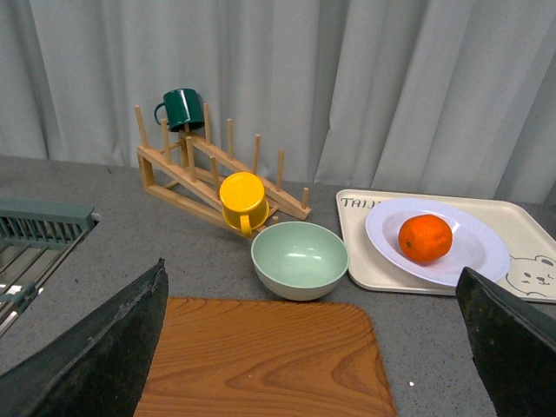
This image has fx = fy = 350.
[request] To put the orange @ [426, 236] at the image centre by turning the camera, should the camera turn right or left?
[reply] right
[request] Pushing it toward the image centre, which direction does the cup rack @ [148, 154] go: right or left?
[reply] right
